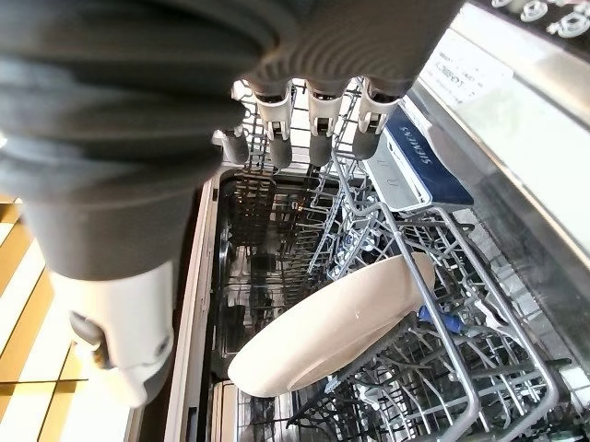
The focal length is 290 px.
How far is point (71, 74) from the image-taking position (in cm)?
4.0

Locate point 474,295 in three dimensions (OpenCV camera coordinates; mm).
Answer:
(113, 35, 170)

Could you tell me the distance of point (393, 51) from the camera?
2.82 inches

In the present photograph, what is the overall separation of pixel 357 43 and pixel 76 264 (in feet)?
0.25

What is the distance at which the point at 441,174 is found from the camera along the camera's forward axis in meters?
0.23

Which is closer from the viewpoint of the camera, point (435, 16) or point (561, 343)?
point (435, 16)

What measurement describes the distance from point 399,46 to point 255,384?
183 millimetres

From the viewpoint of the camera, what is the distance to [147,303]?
6.6 cm

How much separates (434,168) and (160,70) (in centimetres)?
23.4

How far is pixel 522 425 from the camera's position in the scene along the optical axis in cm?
13.3

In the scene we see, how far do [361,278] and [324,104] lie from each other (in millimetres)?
93

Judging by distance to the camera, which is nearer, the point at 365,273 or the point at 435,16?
the point at 435,16

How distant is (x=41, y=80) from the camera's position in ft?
0.13

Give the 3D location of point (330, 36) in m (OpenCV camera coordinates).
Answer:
(0.011, -0.044, 0.065)

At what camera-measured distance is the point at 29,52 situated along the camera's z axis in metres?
0.04

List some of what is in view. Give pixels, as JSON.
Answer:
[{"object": "plate", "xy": [336, 332]}]

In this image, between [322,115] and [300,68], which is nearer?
[300,68]

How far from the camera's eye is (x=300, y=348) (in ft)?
0.55
